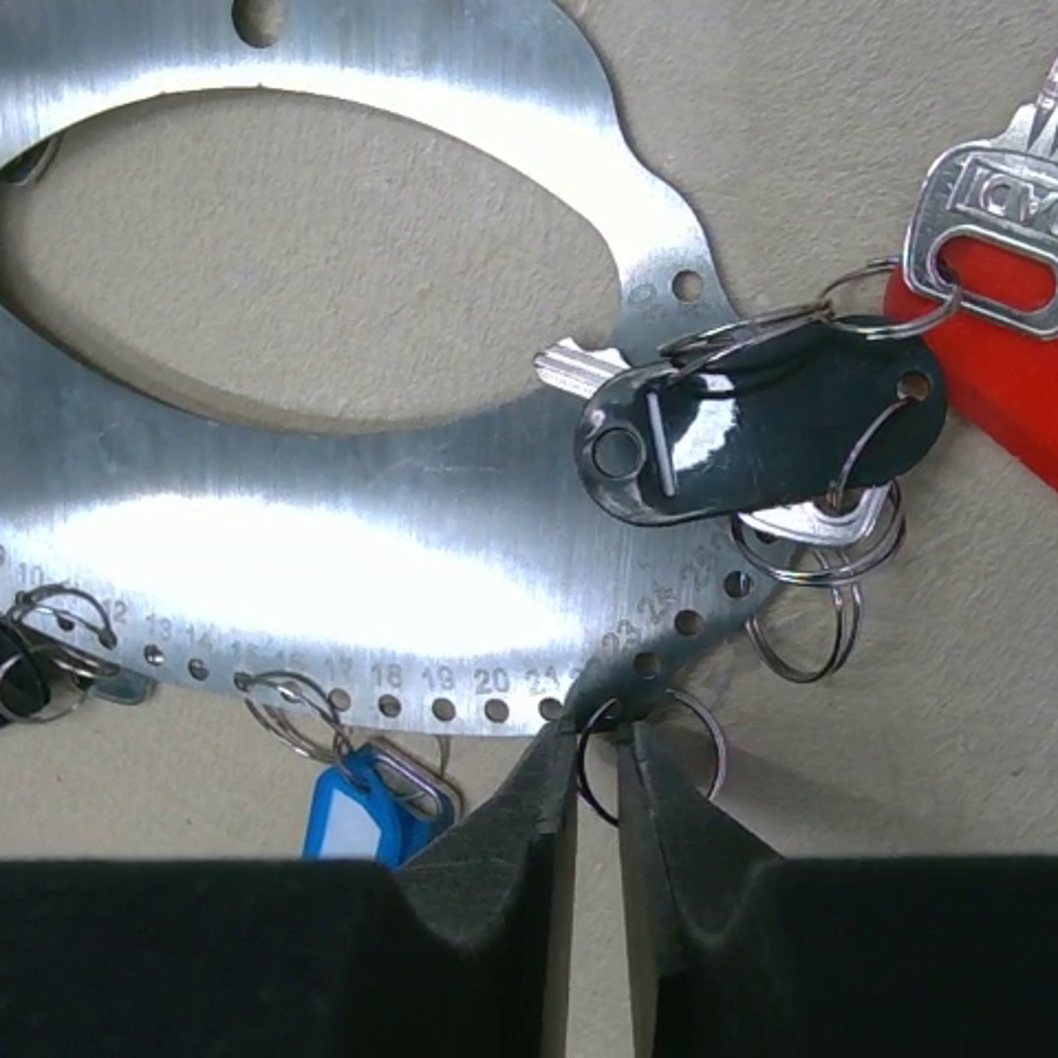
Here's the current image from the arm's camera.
How broad is the dark-tagged key at (726, 441)? No need to be exact. Answer in a sentence. Side to side, the width of the dark-tagged key at (726, 441) is about 21 millimeters.
I'd like the distance from the camera to the dark-tagged key at (726, 441). No need to be exact. Answer in a sentence. The dark-tagged key at (726, 441) lies at roughly 125 millimeters from the camera.
What would the dark-tagged key at (726, 441) measure tip to tip? No need to be exact. Answer in a sentence. Judging from the image, the dark-tagged key at (726, 441) is about 50 millimeters long.
